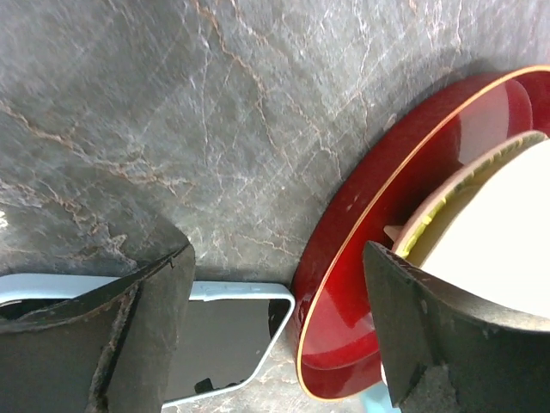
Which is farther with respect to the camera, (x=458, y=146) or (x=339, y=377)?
(x=339, y=377)

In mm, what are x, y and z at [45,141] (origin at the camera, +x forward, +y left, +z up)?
(100, 70, 20)

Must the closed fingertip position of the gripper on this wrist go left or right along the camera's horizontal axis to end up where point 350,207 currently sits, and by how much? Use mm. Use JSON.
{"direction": "right", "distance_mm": 38}

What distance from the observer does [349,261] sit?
230 millimetres

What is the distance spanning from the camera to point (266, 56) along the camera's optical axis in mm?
126

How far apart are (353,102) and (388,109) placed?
0.092 feet

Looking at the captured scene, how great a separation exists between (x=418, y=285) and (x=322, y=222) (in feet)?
0.321

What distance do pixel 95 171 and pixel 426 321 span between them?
10.9cm

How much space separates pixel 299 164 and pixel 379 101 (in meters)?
0.054

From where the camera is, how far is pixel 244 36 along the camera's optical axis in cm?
11.7

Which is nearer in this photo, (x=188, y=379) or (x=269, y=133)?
(x=269, y=133)

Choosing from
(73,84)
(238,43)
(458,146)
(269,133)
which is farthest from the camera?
(458,146)

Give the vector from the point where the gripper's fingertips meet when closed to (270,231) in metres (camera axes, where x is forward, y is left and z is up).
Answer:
(0.026, 0.003, 0.006)

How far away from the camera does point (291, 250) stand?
193 mm

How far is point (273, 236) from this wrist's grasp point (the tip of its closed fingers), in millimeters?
29

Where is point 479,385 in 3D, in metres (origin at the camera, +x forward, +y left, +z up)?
(0.062, -0.037, -0.033)

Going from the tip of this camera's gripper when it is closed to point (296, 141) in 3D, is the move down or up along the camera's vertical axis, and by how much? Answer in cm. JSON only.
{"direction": "up", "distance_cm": 4.9}

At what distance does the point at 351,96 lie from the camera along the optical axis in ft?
0.526

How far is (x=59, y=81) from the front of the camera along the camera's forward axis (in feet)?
0.310

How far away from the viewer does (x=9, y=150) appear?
96 millimetres

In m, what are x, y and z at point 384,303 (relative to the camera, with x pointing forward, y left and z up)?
(0.112, -0.035, -0.032)

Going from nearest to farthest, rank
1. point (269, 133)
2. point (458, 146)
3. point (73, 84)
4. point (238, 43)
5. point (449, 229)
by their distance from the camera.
point (73, 84), point (238, 43), point (269, 133), point (449, 229), point (458, 146)

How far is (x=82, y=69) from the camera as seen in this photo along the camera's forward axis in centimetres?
9.6

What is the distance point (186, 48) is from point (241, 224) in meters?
0.080

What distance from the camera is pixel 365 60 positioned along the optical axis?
154 mm

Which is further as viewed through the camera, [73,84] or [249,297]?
[249,297]
